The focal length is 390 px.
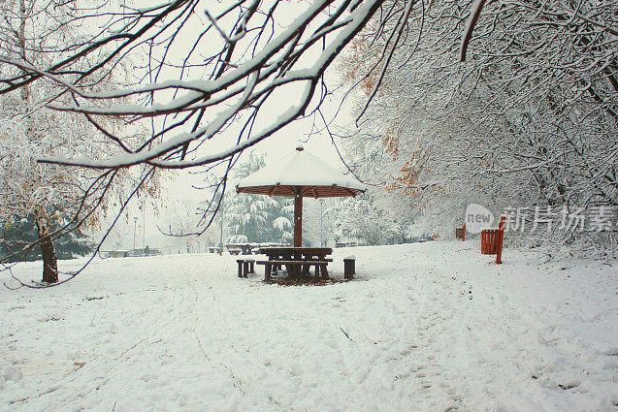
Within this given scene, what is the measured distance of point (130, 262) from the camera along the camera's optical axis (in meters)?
16.4

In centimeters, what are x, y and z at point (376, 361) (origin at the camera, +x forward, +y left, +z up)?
(396, -69, -158)

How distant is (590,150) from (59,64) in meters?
7.59

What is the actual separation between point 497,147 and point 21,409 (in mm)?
8501

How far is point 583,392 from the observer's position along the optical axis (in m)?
3.17

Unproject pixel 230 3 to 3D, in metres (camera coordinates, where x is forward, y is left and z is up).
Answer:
(2.34, 0.47, 1.20)

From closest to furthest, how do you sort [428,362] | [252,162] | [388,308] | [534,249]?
[428,362] < [388,308] < [534,249] < [252,162]

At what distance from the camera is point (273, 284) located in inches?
351

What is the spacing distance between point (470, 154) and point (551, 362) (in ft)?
17.5

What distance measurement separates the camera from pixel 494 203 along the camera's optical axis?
13.6 m

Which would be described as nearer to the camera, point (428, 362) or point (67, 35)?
point (428, 362)

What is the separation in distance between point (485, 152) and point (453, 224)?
1245 cm

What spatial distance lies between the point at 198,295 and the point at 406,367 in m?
5.14

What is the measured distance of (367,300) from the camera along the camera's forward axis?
6317mm

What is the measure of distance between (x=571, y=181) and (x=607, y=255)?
5.32 feet

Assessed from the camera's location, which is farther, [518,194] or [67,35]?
[518,194]

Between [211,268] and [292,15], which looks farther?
[211,268]

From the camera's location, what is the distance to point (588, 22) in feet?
12.5

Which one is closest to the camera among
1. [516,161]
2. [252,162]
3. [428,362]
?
[428,362]

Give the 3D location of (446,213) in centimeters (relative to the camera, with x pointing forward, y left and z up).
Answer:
(1819, -627, -37)

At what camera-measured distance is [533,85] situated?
5.47 metres

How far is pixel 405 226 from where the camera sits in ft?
112

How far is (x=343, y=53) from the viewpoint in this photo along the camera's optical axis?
11.6 metres
